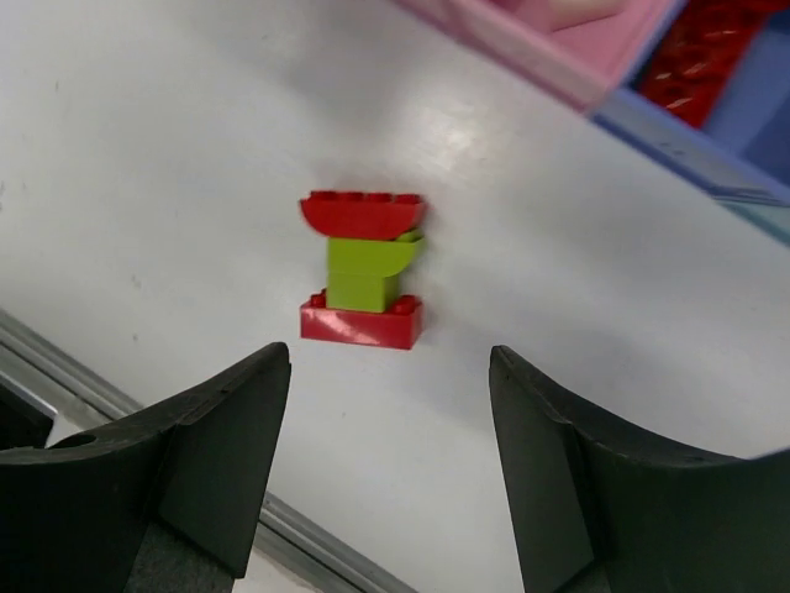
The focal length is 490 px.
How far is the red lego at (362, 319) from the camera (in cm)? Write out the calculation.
True size ≈ 6.8 cm
Opposite edges: (301, 316), (423, 323)
Size in the image = √((423 − 301)² + (323 − 316)²) = 122 px
Depth = focal length × true size / size in the image = 490 × 6.8 / 122 = 27.3 cm
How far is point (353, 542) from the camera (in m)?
0.332
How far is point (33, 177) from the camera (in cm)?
32.5
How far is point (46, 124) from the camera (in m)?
0.313
